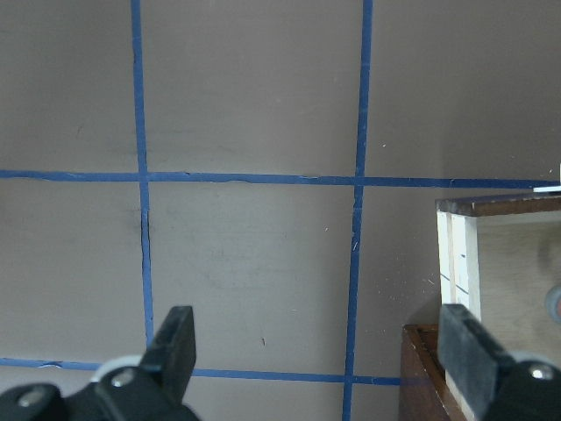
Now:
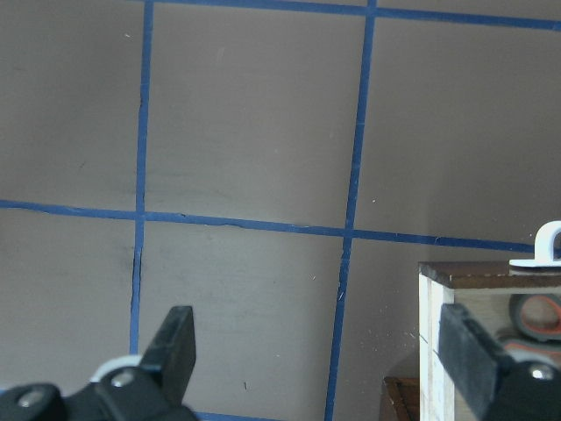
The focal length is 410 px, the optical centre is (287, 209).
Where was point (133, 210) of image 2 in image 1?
[136, 171]
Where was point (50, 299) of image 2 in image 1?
[60, 268]
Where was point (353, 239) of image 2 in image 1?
[365, 187]
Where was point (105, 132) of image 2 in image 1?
[100, 91]
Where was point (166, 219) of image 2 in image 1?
[170, 179]
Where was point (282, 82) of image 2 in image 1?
[281, 24]
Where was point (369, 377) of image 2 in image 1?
[388, 326]
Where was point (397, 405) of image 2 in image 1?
[419, 350]
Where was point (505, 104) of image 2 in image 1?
[519, 32]
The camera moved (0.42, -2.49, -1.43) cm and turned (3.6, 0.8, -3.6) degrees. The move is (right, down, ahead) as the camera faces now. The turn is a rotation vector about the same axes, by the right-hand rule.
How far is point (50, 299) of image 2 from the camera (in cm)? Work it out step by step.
Same point in image 1: (60, 268)
Lens distortion: small
Corrected for the turn = (60, 268) rotated by (-3.6, -0.8, 3.6) degrees = (46, 280)
Parallax in y = 280 − 299 = -19 px
Pixels from centre = 280 − 209 = 71 px
Depth = (focal length × move down − pixels from centre × move ahead) ÷ parallax = (410 × (-2.49) − 71 × (-1.43)) ÷ (-19) = (-1020.9 − (-101.53)) ÷ (-19) = -919.37 ÷ (-19) = 48.4 cm
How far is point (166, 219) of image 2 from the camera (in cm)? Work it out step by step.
Same point in image 1: (170, 179)
Lens distortion: small
Corrected for the turn = (170, 179) rotated by (-3.6, -0.8, 3.6) degrees = (165, 197)
Parallax in y = 197 − 219 = -22 px
Pixels from centre = 197 − 209 = -12 px
Depth = (focal length × move down − pixels from centre × move ahead) ÷ parallax = (410 × (-2.49) − (-12) × (-1.43)) ÷ (-22) = (-1020.9 − 17.16) ÷ (-22) = -1038.06 ÷ (-22) = 47.2 cm
